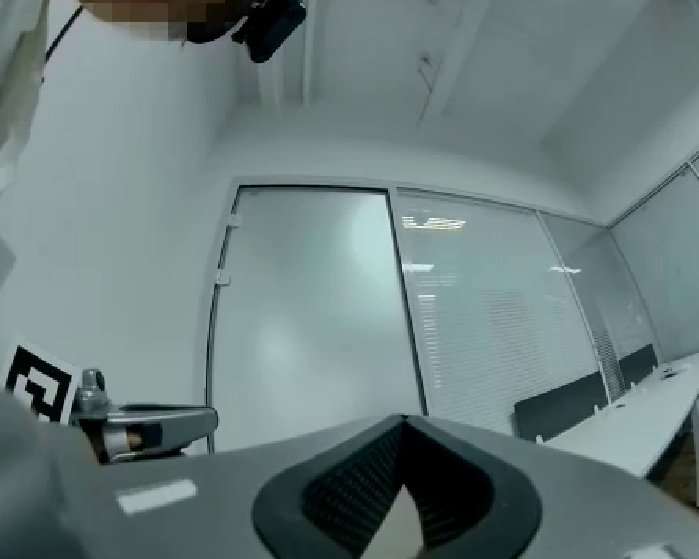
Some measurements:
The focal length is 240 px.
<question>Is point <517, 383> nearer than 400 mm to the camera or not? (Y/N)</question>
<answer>N</answer>
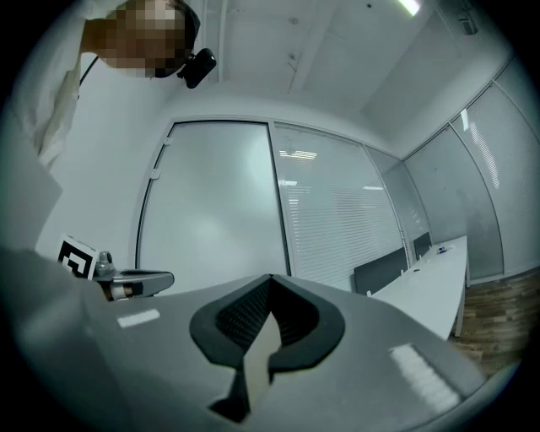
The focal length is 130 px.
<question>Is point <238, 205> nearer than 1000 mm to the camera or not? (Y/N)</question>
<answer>Y</answer>
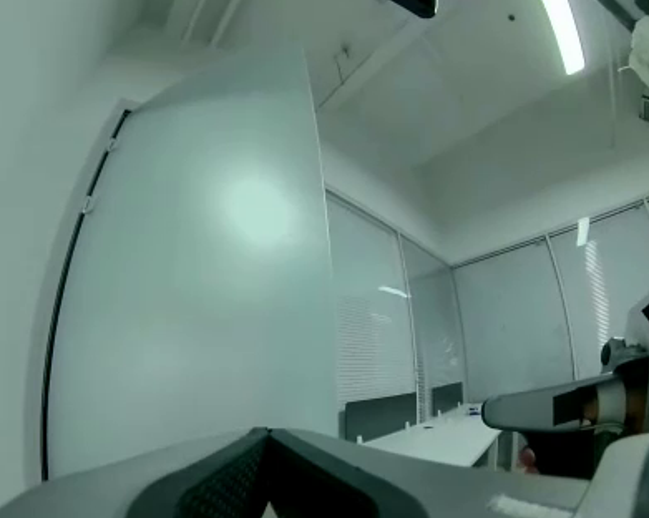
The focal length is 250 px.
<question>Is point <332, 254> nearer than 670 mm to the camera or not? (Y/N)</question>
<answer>N</answer>
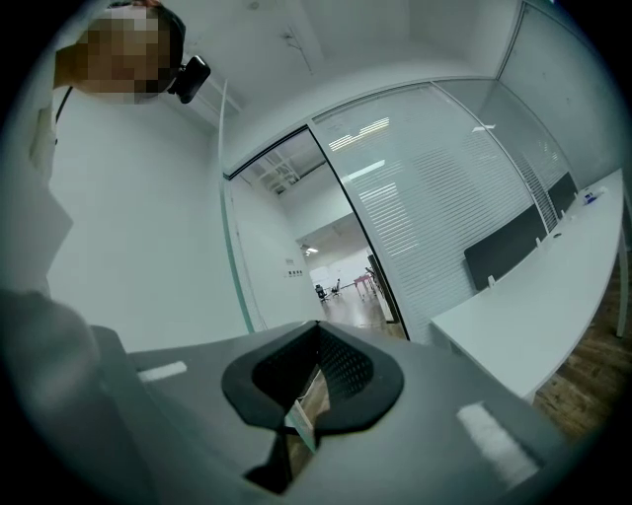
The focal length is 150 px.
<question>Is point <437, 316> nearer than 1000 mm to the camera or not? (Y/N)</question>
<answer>Y</answer>
